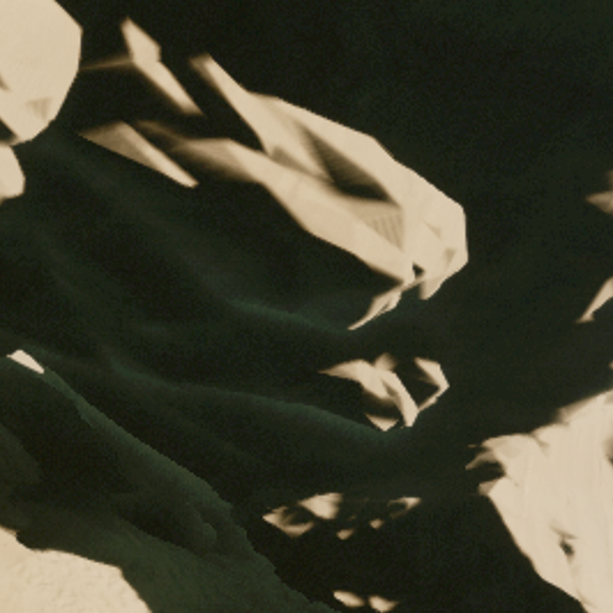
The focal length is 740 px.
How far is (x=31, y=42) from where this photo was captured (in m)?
11.0

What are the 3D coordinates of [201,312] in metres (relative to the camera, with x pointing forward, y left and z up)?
(15.93, 2.07, -0.23)

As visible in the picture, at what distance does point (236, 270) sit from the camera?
14467 millimetres

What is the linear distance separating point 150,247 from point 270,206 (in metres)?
3.31

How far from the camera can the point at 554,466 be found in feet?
62.4

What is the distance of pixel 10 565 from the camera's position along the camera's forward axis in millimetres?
15419

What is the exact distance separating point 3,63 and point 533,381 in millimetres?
14119

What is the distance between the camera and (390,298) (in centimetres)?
1449

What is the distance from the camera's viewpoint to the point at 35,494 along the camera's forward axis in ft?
63.4

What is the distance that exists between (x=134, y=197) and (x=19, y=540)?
8.65 metres

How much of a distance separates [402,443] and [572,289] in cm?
699

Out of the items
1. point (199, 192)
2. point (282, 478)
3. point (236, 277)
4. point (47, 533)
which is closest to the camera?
point (199, 192)

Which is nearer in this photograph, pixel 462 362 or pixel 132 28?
pixel 132 28

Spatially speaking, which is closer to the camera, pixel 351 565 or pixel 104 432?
pixel 351 565

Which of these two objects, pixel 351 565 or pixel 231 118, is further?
pixel 351 565

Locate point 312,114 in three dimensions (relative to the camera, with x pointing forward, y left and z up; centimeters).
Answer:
(1413, -22, 338)

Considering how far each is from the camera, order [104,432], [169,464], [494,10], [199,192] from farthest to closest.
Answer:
[104,432] → [169,464] → [494,10] → [199,192]

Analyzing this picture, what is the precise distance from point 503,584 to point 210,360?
8.59 metres

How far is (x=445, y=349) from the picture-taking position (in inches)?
684

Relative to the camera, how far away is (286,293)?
1415 centimetres

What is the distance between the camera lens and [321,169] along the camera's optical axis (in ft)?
43.8

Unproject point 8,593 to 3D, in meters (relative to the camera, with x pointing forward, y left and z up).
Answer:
(13.11, 5.10, -5.06)

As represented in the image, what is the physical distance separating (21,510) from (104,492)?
319 centimetres
